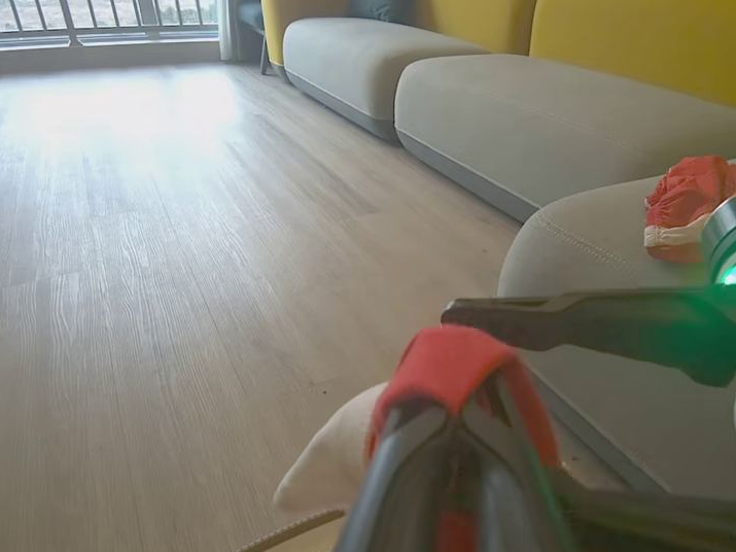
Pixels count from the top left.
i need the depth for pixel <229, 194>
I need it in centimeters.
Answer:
Approximately 164.8 cm.
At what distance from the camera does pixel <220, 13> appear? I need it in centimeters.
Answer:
Roughly 353.0 cm.
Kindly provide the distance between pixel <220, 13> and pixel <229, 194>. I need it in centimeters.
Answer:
Straight line: 244.2 cm.
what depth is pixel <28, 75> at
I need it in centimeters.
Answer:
Depth: 313.7 cm.
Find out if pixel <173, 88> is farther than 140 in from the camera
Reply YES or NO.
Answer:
NO
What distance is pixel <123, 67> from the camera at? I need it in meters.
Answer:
I'd say 3.370 m.
